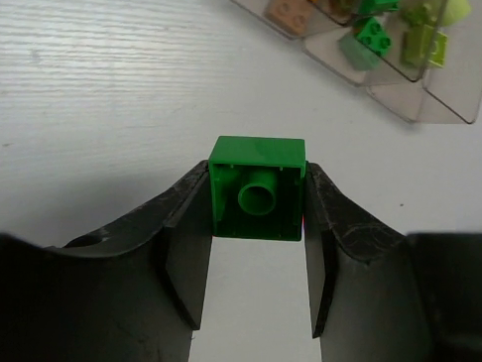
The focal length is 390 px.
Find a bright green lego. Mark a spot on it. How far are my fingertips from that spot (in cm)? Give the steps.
Where the fingertips would meet: at (259, 171), depth ~ 14.9 cm
Bright green lego: at (257, 173), depth ~ 12.8 cm
Forward = object depth - fingertip depth = 12.8 - 14.9 = -2.1 cm
Right of the fingertips ~ 0.0 cm
Down from the fingertips ~ -0.2 cm
Distance = sqrt(forward**2 + right**2 + down**2) = sqrt((-2.1)**2 + 0.0**2 + (-0.2)**2) = 2.1 cm
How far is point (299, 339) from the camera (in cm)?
31.8
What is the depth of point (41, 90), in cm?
22.2
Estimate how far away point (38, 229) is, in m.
0.222
